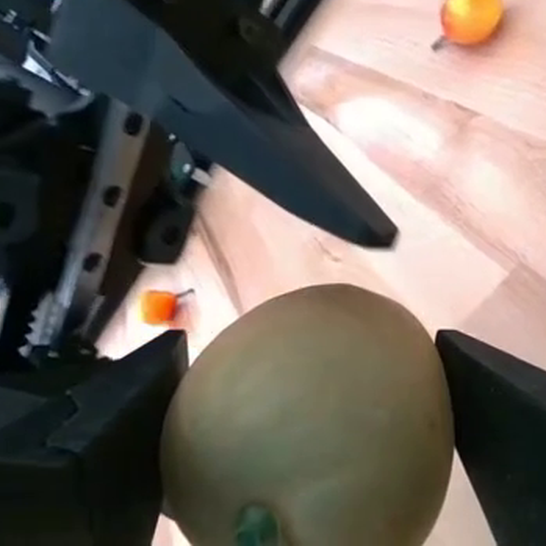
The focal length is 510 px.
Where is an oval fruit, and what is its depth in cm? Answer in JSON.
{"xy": [310, 431], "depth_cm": 7.5}
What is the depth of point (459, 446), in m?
0.095
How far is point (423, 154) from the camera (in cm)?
27.4
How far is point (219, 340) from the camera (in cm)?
9.0
